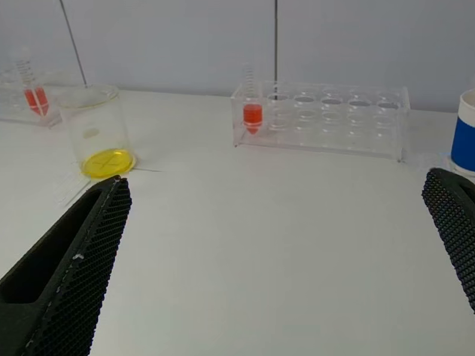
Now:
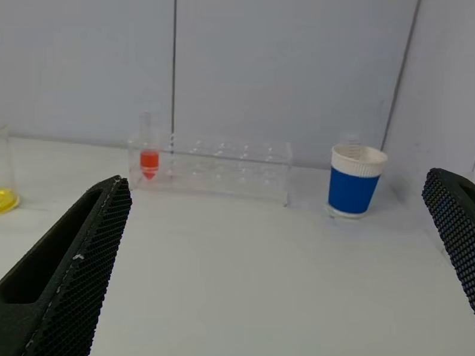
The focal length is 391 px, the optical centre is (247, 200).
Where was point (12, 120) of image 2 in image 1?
[124, 75]
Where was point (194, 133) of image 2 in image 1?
[298, 78]
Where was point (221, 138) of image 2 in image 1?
[328, 82]
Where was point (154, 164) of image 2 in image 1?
[257, 119]
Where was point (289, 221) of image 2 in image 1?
[402, 181]
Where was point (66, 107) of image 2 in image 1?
[171, 59]
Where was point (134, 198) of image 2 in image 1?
[239, 156]
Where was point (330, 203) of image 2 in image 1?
[453, 158]
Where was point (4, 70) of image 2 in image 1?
[113, 26]
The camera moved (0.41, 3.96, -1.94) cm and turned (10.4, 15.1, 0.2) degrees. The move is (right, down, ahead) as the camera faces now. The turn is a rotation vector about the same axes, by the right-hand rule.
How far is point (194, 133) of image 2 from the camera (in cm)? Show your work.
In image 1: (298, 78)
Lens distortion: small
Without the rotation = (298, 78) rotated by (-10.4, -15.1, -0.2) degrees = (194, 153)
Shift in y = 153 - 133 = 20 px
Pixels from centre = 153 - 200 = -47 px
Depth = (focal length · move down - pixels from centre · move ahead) / shift = (391 · 3.96 - (-47) · (-1.94)) / 20 = (1548.36 - 91.18) / 20 = 1457.18 / 20 = 72.9 cm
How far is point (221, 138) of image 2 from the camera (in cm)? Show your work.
In image 1: (328, 82)
Lens distortion: small
Without the rotation = (328, 82) rotated by (-10.4, -15.1, -0.2) degrees = (222, 158)
Shift in y = 158 - 138 = 20 px
Pixels from centre = 158 - 200 = -42 px
Depth = (focal length · move down - pixels from centre · move ahead) / shift = (391 · 3.96 - (-42) · (-1.94)) / 20 = (1548.36 - 81.48) / 20 = 1466.88 / 20 = 73.3 cm
